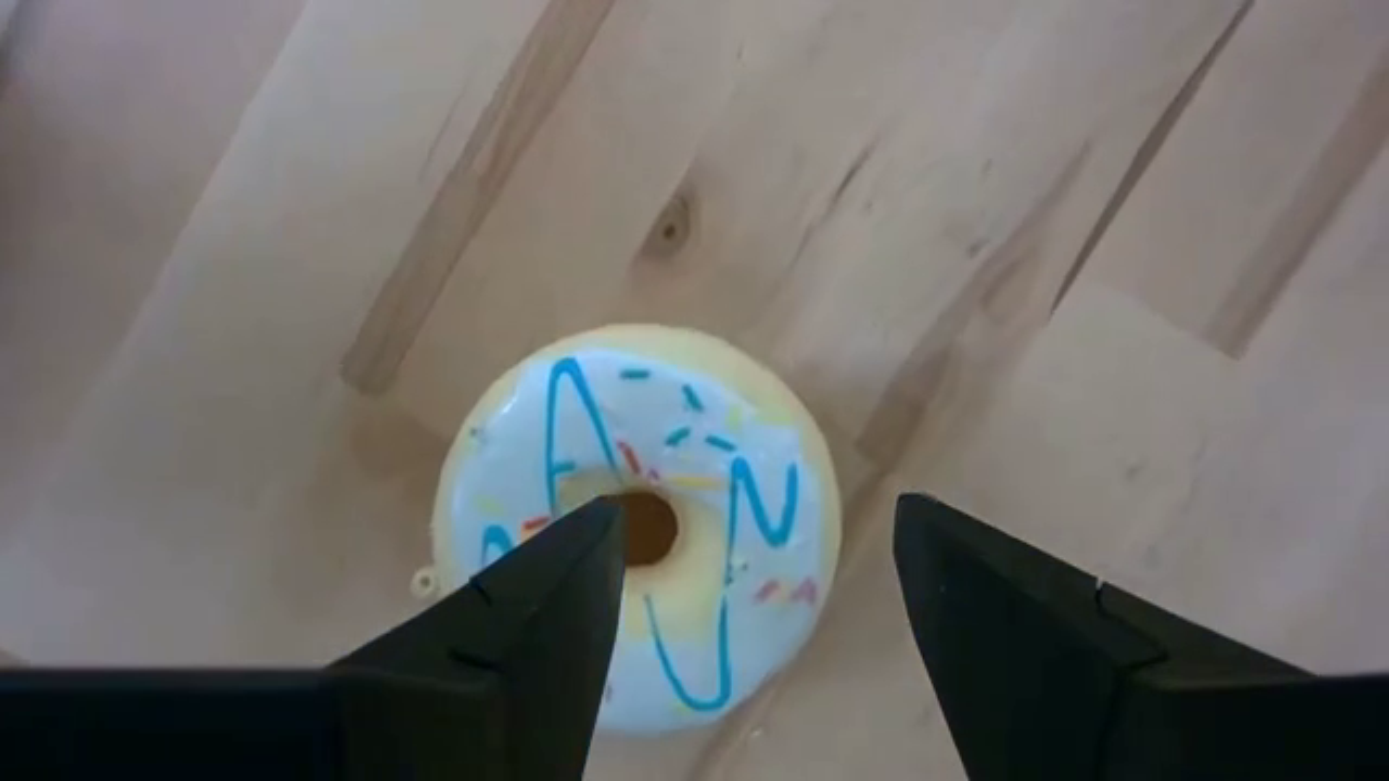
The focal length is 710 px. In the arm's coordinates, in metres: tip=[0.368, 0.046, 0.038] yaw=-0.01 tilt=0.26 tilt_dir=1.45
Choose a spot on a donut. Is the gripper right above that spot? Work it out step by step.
Donut: pixel (639, 415)
Spot straight below the gripper: (752, 487)
Error right in the picture ≈ -0.020 m
Error up in the picture ≈ 0.014 m
Picture right, in the arm's axes = (cos(yaw), sin(yaw)) = (cos(-0.01), sin(-0.01)) = (1.000, -0.010)
Picture up, in the arm's axes = (-sin(yaw), cos(yaw)) = (0.010, 1.000)
Move = error right * picture right + error up * picture up = -0.020 * (1.000, -0.010) + 0.014 * (0.010, 1.000) = (-0.020, 0.014) m
Goal = tip + move = (0.368, 0.046) + (-0.020, 0.014) = (0.348, 0.060) m
Distance to move = sqrt((-0.020)^2 + 0.014^2) = 0.024 m
Lined up (within 0.02 m)? 0.024 >= 0.02, so no
